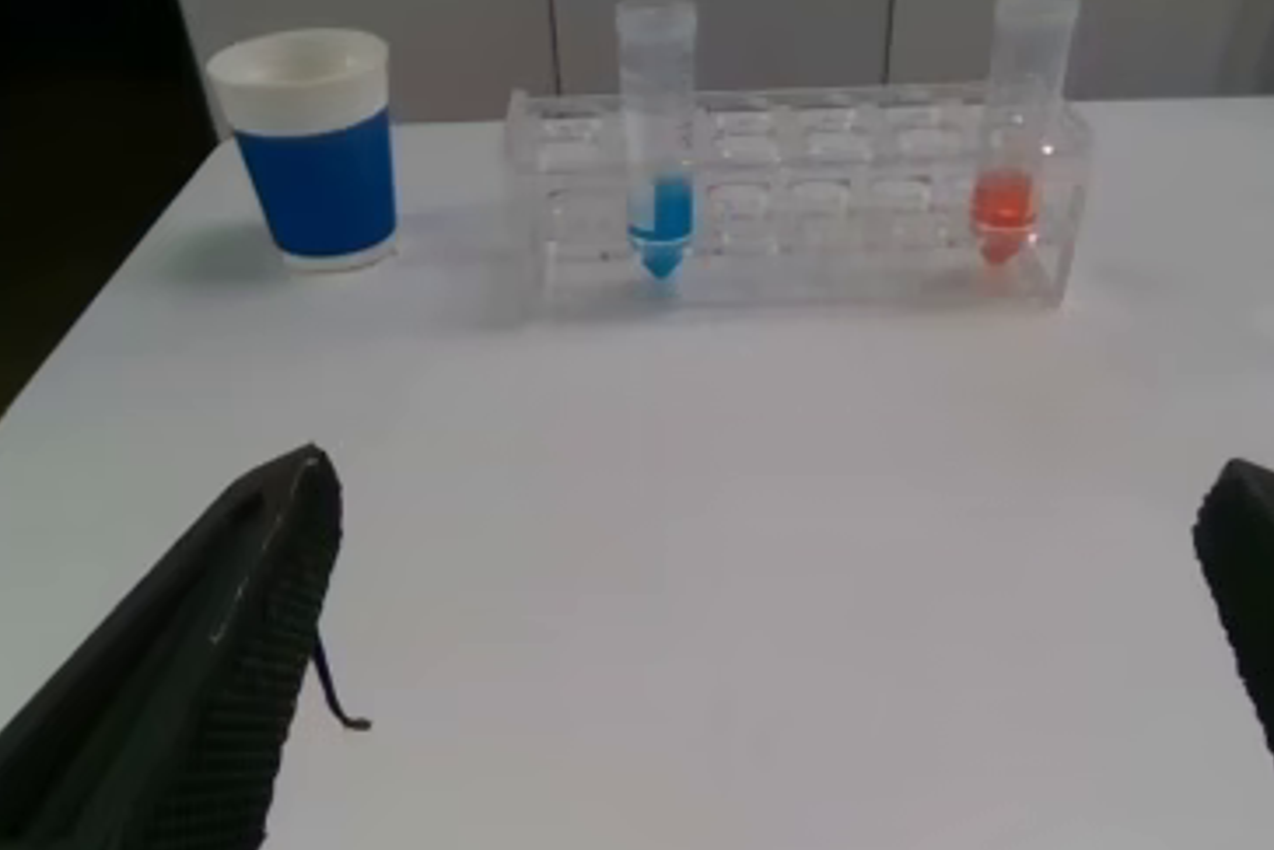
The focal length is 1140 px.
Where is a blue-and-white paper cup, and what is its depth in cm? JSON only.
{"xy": [344, 204], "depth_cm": 50.8}
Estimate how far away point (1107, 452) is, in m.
0.406
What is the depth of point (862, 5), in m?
1.323
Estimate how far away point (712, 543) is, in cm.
37.3
